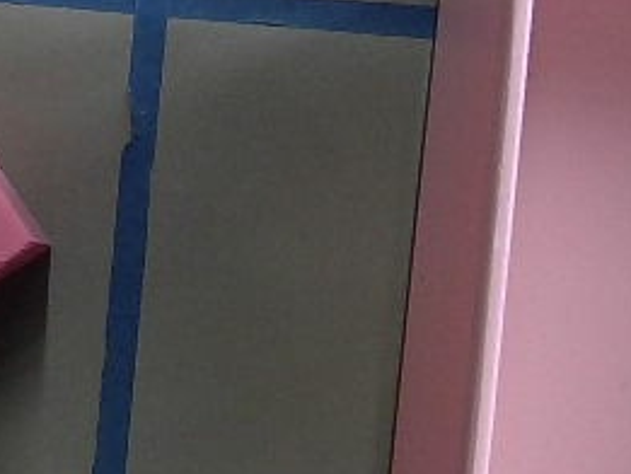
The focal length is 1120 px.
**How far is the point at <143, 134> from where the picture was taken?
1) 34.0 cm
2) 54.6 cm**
1

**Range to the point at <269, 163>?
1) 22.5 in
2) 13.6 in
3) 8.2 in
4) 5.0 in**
2

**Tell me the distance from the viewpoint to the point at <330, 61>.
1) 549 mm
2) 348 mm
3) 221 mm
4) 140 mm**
2

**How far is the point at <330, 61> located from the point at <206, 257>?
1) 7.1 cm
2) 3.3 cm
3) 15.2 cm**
1

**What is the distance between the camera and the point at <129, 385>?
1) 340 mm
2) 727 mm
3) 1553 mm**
1

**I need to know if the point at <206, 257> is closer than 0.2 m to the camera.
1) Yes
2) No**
2

